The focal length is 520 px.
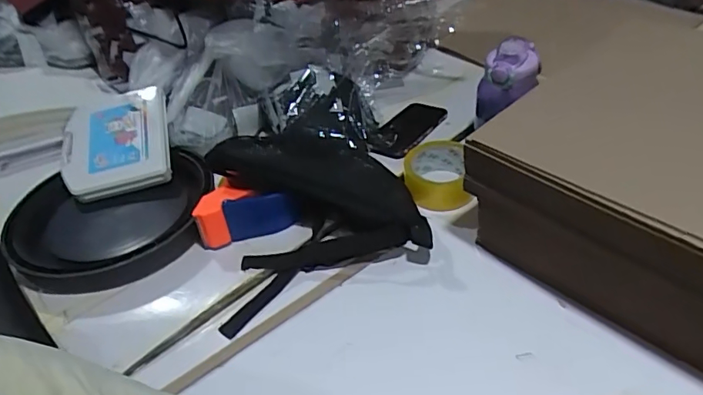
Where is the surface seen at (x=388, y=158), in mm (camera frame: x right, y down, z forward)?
(57, -60, 802)

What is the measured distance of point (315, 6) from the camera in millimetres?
867

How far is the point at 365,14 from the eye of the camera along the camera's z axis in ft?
2.818

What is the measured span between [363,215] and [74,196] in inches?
17.29

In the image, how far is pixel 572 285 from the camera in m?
0.587

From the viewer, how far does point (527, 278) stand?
0.626 m

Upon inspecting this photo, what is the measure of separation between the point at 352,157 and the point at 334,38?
0.277 metres

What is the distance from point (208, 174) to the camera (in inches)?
30.59

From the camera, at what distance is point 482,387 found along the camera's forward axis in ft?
1.780

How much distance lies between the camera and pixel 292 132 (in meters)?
0.822

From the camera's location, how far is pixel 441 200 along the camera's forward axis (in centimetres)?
73.7

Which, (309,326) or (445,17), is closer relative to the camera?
(309,326)

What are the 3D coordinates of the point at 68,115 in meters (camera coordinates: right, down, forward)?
(-0.509, -0.146, 0.937)

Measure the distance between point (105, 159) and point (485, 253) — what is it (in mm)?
567

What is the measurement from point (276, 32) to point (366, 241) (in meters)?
0.431

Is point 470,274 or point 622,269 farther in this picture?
point 470,274

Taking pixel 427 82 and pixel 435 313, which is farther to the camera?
pixel 427 82

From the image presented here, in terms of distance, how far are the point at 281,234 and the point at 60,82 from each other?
63.1 centimetres

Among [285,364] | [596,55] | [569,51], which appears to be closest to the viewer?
[285,364]

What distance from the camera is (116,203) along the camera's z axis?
2.551 feet

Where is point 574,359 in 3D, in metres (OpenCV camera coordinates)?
(0.230, 0.168, 0.538)

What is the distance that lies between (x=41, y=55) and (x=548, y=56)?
38.65 inches

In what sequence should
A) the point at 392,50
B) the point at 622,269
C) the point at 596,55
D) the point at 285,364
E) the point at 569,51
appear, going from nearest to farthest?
the point at 622,269 < the point at 285,364 < the point at 596,55 < the point at 569,51 < the point at 392,50
